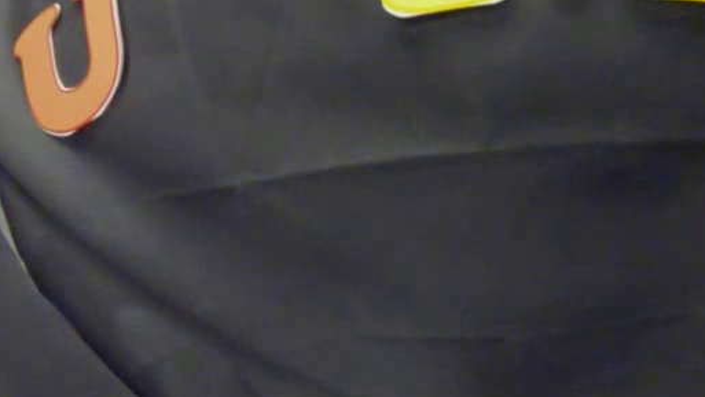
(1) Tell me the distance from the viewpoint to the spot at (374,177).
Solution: Depth: 42.0 cm.
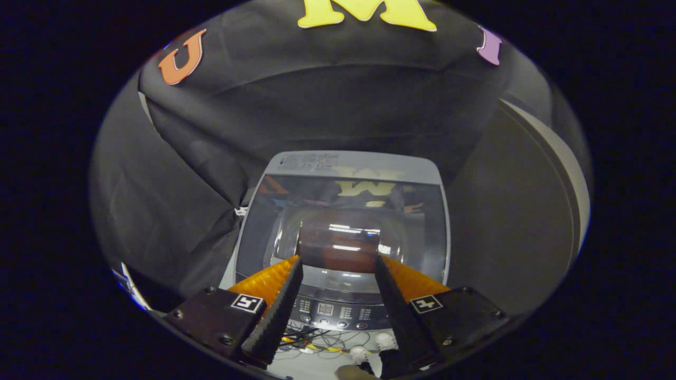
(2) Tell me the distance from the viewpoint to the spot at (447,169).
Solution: Depth: 47.9 cm.
